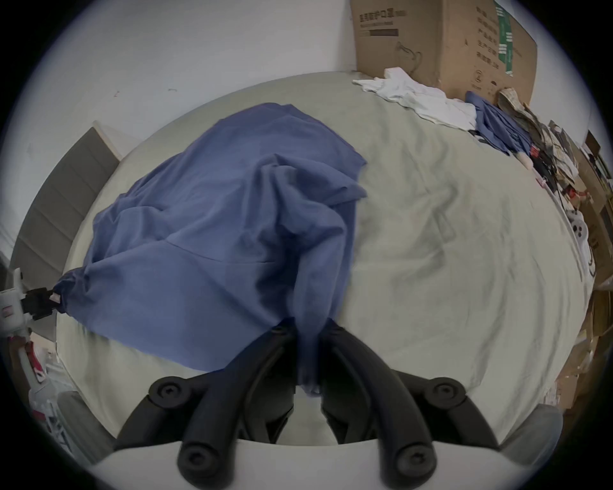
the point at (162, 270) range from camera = 16 cm
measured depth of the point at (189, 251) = 16 cm
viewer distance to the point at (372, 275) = 13 cm
